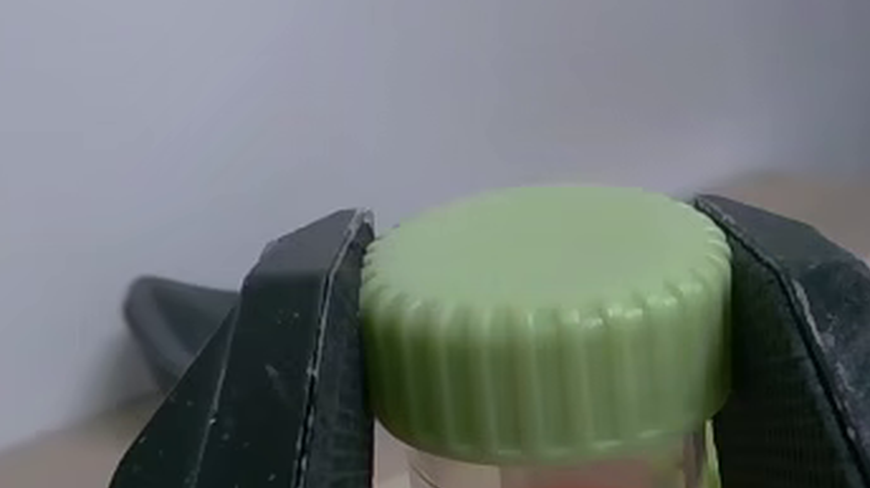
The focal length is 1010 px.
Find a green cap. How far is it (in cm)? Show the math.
Pixel: (545, 324)
Edge pixels: (365, 332), (724, 317)
Span in pixels = √((724 − 365)² + (332 − 317)²) = 359 px
True span ≈ 2.8 cm
Depth = focal length × true span ÷ span in pixels = 1010 × 2.8 ÷ 359 = 7.9 cm
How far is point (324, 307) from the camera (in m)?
0.076
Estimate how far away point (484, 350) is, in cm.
7.4
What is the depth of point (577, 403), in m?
0.074
